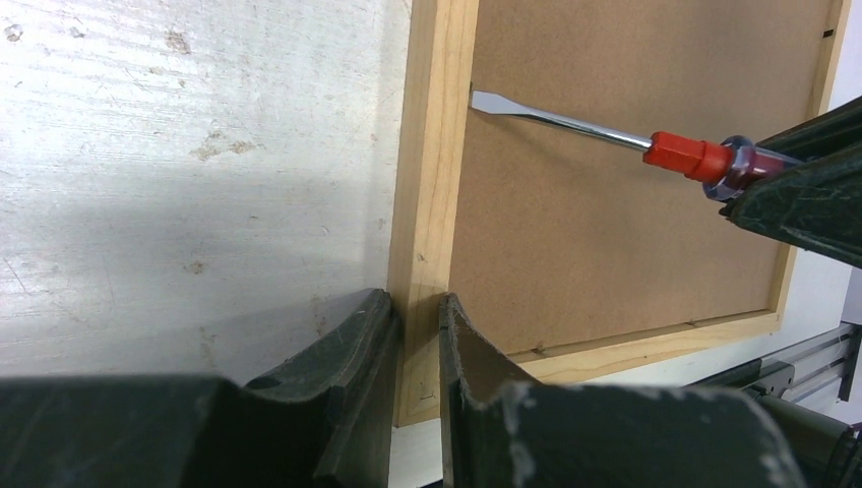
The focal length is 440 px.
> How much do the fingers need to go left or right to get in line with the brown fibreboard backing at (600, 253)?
right by 0.082 m
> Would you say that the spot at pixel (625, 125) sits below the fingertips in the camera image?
no
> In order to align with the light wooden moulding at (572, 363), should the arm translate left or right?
right
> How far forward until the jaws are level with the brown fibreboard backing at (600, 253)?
0.044 m
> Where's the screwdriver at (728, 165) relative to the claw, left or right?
right
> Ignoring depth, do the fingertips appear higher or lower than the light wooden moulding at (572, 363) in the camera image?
higher
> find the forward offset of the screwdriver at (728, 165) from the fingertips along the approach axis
0.023 m
